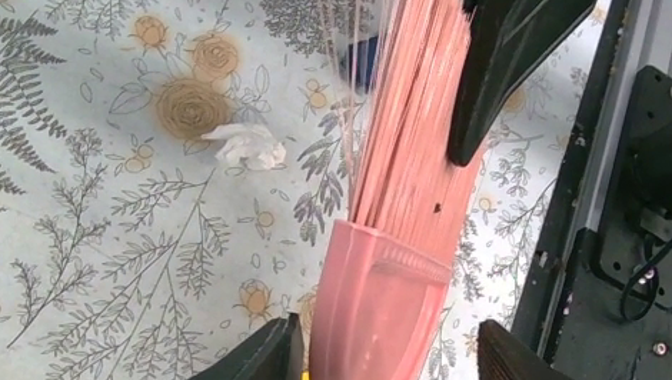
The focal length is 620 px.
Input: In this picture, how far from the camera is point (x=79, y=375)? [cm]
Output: 30.5 cm
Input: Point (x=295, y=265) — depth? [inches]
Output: 14.1 in
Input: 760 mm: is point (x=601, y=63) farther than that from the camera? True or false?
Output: false
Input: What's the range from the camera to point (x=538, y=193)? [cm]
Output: 42.6 cm
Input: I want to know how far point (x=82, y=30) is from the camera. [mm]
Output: 376 mm
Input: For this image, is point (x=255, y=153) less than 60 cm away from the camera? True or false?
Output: true
